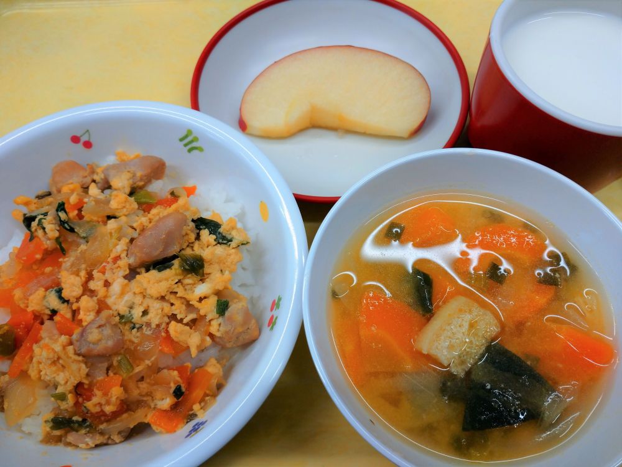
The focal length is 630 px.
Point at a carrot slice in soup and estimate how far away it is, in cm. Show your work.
Position in the image: (509, 241)
Opposite edges: (470, 235), (545, 249)
Size in pixels = √((545 - 470)² + (249 - 235)²) = 76 px
Physical size ≈ 2.2 cm
Distance from the camera = focal length · physical size / size in pixels = 630 · 2.2 / 76 = 18.2 cm
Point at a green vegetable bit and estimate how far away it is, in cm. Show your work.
Position in the image: (423, 291)
Opposite edges: (416, 268), (427, 314)
Size in pixels = √((427 - 416)² + (314 - 268)²) = 47 px
Physical size ≈ 1.3 cm
Distance from the camera = focal length · physical size / size in pixels = 630 · 1.3 / 47 = 17.4 cm
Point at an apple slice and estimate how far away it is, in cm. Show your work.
Position in the image: (336, 94)
Opposite edges: (243, 98), (428, 90)
Size in pixels = √((428 - 243)² + (98 - 90)²) = 185 px
Physical size ≈ 7.1 cm
Distance from the camera = focal length · physical size / size in pixels = 630 · 7.1 / 185 = 24.2 cm
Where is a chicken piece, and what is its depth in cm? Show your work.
Position in the image: (132, 173)
Opposite edges: (97, 182), (165, 165)
Size in pixels = √((165 - 97)² + (182 - 165)²) = 70 px
Physical size ≈ 2.3 cm
Distance from the camera = focal length · physical size / size in pixels = 630 · 2.3 / 70 = 20.7 cm
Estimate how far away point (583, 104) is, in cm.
18.6
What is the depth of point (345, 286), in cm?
18.1
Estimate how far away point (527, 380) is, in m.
0.168
